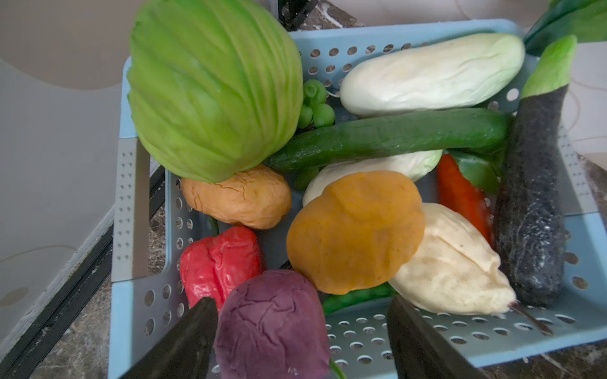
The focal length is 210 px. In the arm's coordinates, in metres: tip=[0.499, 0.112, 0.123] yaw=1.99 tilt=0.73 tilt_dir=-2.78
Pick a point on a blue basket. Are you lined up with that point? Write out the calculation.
Blue basket: pixel (148, 299)
Where the gripper would land if lowered straight down: (299, 311)
Offset right in the picture ≈ -0.087 m
Offset up in the picture ≈ -0.001 m
Picture right, in the arm's axes = (cos(yaw), sin(yaw)) = (cos(1.99), sin(1.99)) = (-0.407, 0.913)
Picture up, in the arm's axes = (-sin(yaw), cos(yaw)) = (-0.913, -0.407)
Move = offset right * picture right + offset up * picture up = -0.087 * (-0.407, 0.913) + (-0.001) * (-0.913, -0.407) = (0.036, -0.079) m
New position = tip + move = (0.499, 0.112) + (0.036, -0.079) = (0.535, 0.033) m
Distance to move = sqrt(0.036^2 + (-0.079)^2) = 0.087 m
Lined up (within 0.02 m)? 0.087 >= 0.02, so no
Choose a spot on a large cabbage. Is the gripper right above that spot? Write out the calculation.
Large cabbage: pixel (216, 95)
Where the gripper would land if lowered straight down: (299, 311)
Offset right in the picture ≈ -0.036 m
Offset up in the picture ≈ 0.083 m
Picture right, in the arm's axes = (cos(yaw), sin(yaw)) = (cos(1.99), sin(1.99)) = (-0.407, 0.913)
Picture up, in the arm's axes = (-sin(yaw), cos(yaw)) = (-0.913, -0.407)
Move = offset right * picture right + offset up * picture up = -0.036 * (-0.407, 0.913) + 0.083 * (-0.913, -0.407) = (-0.061, -0.067) m
New position = tip + move = (0.499, 0.112) + (-0.061, -0.067) = (0.438, 0.045) m
Distance to move = sqrt((-0.061)^2 + (-0.067)^2) = 0.091 m
Lined up (within 0.02 m)? 0.091 >= 0.02, so no
